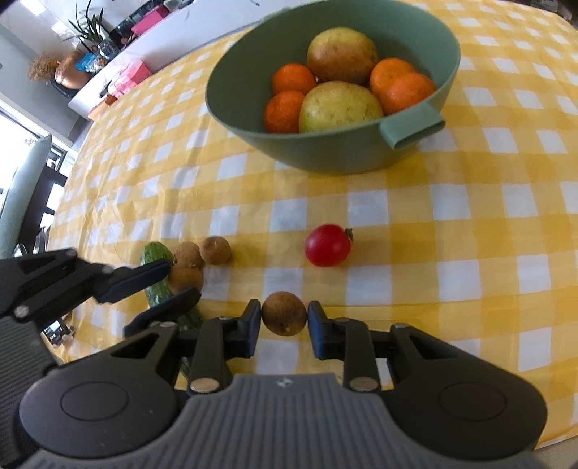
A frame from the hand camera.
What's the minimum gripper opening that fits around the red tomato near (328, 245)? Approx. 3.1cm.
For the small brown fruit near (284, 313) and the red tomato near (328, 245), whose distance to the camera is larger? The red tomato.
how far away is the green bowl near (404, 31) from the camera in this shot Approx. 17.1cm.
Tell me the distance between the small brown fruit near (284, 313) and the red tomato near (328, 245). Approx. 6.0cm.
